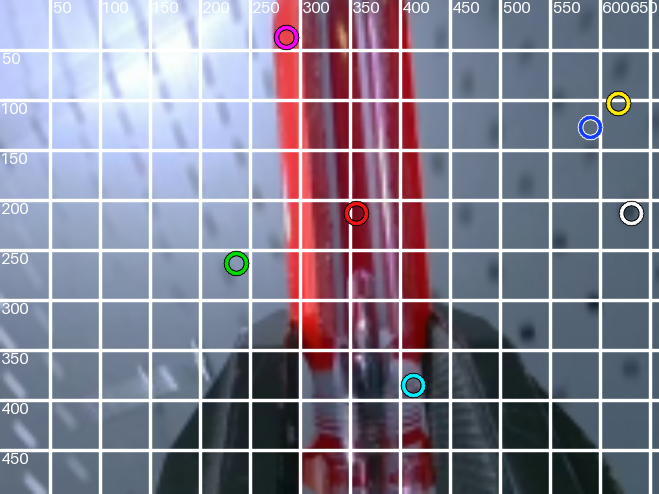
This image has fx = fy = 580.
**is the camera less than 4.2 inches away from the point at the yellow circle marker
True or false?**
false

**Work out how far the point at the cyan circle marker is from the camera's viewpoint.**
3.6 inches.

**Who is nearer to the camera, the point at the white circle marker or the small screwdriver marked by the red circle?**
The small screwdriver marked by the red circle, it seems.

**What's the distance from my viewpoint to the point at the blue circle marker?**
Roughly 7.5 inches from the viewpoint.

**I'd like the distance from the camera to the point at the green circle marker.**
I'd say 8.8 inches.

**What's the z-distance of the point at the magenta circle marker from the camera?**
Estimated at 3.9 inches.

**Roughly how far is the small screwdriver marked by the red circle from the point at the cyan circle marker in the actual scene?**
Roughly 1.1 inches.

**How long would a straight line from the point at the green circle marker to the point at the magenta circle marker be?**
That's roughly 5.3 inches.

